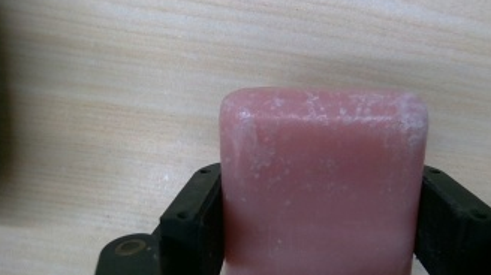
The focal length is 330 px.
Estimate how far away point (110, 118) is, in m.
0.129
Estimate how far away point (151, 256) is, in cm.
6.4
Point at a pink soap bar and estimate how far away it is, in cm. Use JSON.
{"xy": [322, 147], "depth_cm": 7.1}
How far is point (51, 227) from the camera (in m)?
0.142
